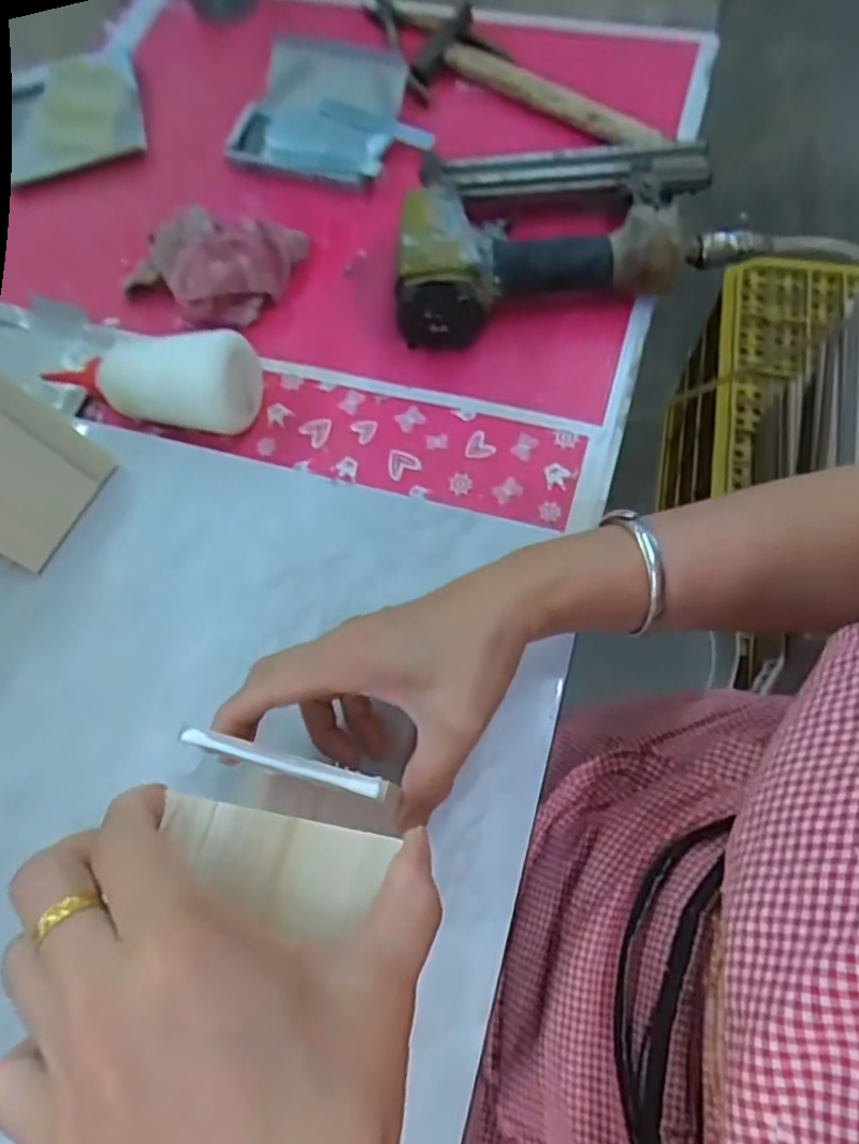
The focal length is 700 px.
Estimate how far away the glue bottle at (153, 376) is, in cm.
46.9
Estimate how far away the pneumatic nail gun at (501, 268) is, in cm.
50.0
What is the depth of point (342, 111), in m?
0.56
